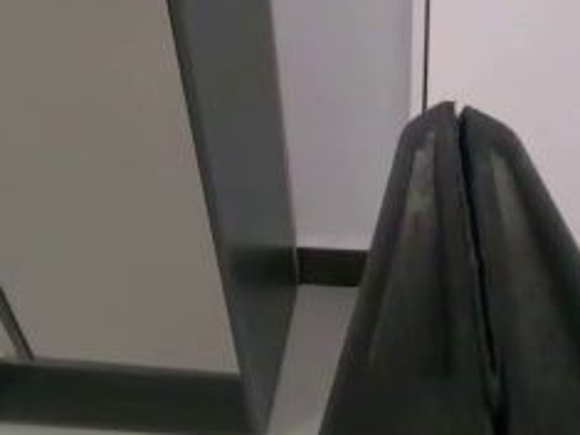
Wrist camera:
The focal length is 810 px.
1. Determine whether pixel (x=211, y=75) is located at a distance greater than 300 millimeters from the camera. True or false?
true
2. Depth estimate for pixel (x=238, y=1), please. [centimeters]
roughly 74.5 centimeters
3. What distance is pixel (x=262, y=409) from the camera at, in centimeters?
roughly 96.7 centimeters
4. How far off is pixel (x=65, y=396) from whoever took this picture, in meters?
roughly 1.011 meters
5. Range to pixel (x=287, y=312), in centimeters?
roughly 109.8 centimeters
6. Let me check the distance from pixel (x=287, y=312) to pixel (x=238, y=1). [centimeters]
roughly 47.7 centimeters
